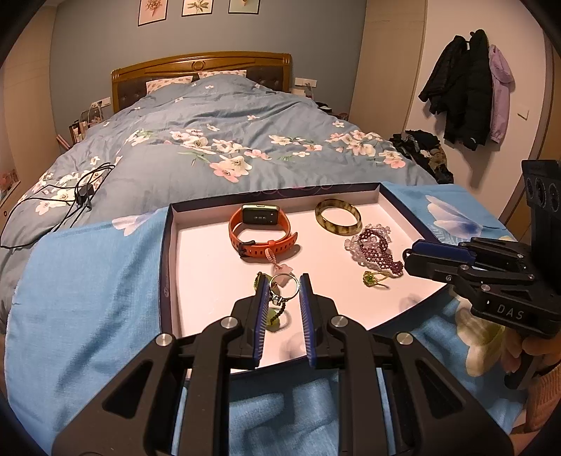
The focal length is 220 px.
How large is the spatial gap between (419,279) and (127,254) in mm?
327

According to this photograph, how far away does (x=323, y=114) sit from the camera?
100.5cm

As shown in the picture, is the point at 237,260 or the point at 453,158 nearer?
the point at 237,260

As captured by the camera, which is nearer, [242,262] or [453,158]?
[242,262]

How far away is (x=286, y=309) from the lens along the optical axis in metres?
0.17

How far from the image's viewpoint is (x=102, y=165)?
44.6 cm

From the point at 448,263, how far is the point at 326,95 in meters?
2.58

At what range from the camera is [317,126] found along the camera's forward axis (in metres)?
0.94

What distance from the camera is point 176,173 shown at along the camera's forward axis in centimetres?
41.5

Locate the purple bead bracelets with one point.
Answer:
(373, 247)

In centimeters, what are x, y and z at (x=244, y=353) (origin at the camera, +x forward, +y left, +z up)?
(6.8, 1.4, -4.6)

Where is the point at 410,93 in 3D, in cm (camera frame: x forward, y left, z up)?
(144.7, -117.4, 122.1)

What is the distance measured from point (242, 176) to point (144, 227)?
32.5 cm

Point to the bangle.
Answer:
[337,216]

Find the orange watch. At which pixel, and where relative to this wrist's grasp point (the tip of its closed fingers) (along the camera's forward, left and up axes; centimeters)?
(261, 230), offset (11.5, 2.3, 3.0)

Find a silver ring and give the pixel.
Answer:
[285, 285]

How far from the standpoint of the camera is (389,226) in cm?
27.7

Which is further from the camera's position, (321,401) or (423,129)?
(423,129)

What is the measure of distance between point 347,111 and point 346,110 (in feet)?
0.12

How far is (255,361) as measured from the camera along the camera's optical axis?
0.07m

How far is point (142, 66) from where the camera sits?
127.5 centimetres
